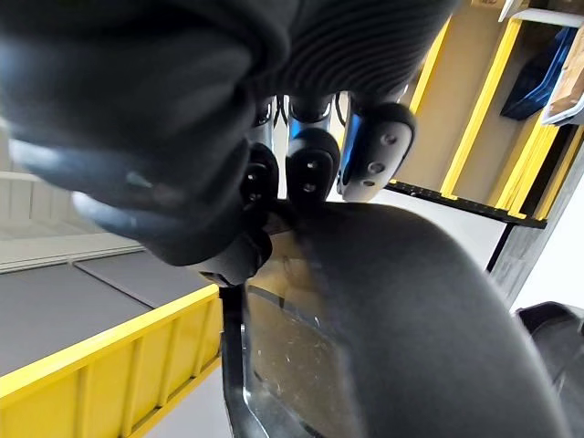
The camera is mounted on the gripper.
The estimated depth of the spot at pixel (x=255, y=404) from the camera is 5 inches.
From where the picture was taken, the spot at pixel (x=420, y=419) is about 2 inches away.
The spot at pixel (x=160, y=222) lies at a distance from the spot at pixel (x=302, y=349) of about 2 inches.
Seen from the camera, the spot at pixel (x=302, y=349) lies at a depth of 3 inches.
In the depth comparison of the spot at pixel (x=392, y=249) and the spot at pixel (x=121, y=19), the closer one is the spot at pixel (x=121, y=19).
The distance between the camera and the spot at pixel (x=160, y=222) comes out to 3 inches.
